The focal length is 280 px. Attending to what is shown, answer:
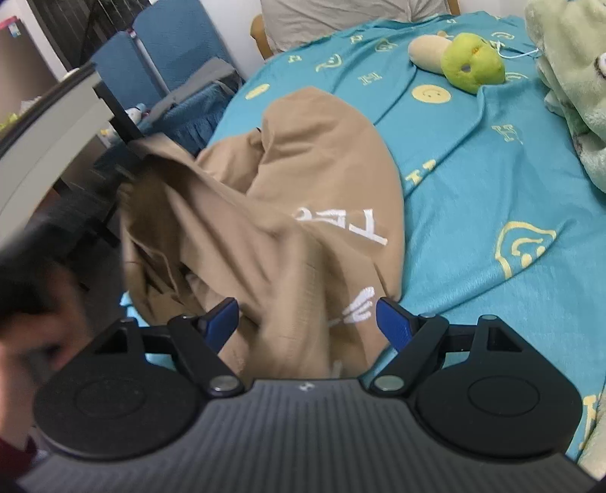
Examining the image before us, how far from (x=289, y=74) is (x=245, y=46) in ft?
2.20

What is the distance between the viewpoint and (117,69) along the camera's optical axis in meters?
1.07

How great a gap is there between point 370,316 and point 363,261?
42mm

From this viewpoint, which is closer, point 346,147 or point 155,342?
point 155,342

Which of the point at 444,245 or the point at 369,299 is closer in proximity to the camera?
the point at 369,299

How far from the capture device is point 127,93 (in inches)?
45.90

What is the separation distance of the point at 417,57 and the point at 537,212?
0.40 meters

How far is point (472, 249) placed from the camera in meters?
0.21

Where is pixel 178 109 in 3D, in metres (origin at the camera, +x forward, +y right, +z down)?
(0.915, -0.499, -0.493)

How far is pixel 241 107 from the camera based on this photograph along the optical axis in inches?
25.50

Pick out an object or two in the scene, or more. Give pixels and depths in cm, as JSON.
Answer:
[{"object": "teal bedspread", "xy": [491, 170], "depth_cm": 26.0}, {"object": "tan sweatshirt", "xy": [303, 182], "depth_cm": 30.3}]

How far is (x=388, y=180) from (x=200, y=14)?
4.341 feet

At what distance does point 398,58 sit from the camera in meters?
0.51

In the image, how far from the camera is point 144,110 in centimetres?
118.4

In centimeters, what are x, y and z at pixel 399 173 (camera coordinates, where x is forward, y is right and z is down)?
(29.5, 10.1, -7.2)

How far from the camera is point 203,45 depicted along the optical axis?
1048 millimetres

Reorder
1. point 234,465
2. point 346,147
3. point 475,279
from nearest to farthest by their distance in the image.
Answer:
point 234,465 → point 475,279 → point 346,147

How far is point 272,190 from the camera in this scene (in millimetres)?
305
